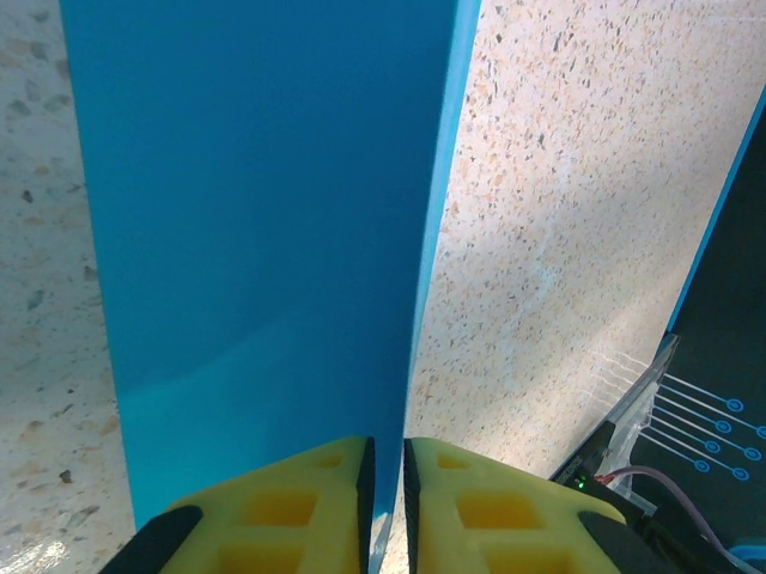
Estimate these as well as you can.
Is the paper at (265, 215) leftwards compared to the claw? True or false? True.
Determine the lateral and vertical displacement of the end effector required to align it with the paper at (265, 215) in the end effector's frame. Shift 2.7cm left and 4.1cm up.
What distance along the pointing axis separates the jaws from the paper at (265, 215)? It's 2.8cm.
